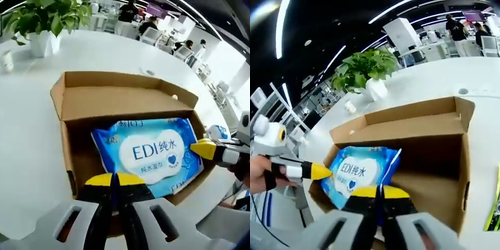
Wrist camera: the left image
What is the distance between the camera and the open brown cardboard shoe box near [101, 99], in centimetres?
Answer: About 19.1 cm.
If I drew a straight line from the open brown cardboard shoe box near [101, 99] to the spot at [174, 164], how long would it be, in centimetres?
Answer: About 16.1 cm.
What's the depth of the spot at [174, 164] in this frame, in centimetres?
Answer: About 14.4 cm.
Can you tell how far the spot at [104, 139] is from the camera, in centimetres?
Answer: About 13.4 cm.
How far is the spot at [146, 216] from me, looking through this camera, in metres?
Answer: About 0.045 m.
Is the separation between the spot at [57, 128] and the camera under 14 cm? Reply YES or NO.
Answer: NO.
